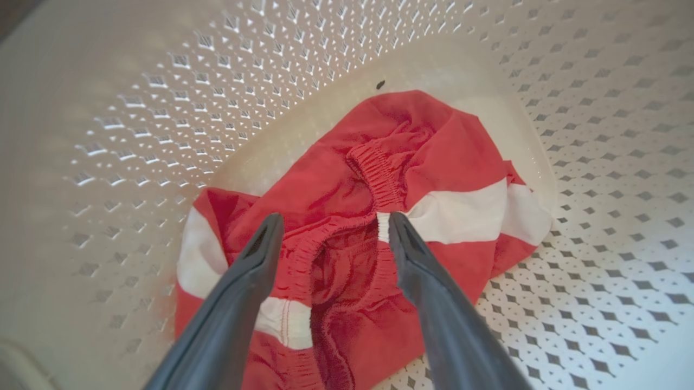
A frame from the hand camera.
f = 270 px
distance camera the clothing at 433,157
6.0 in
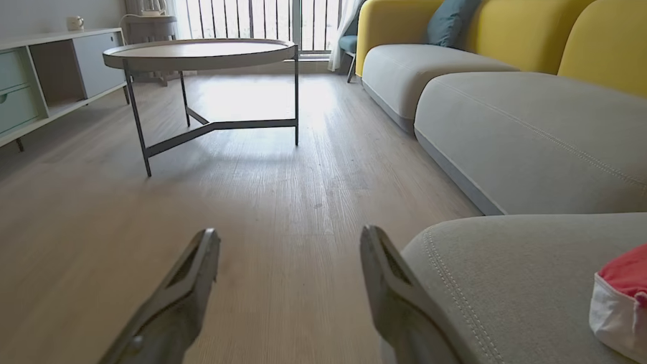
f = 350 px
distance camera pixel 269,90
105.3 in
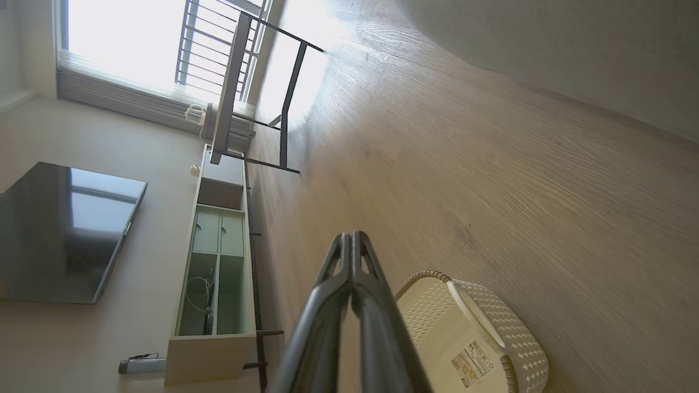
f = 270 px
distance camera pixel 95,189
71.4 in
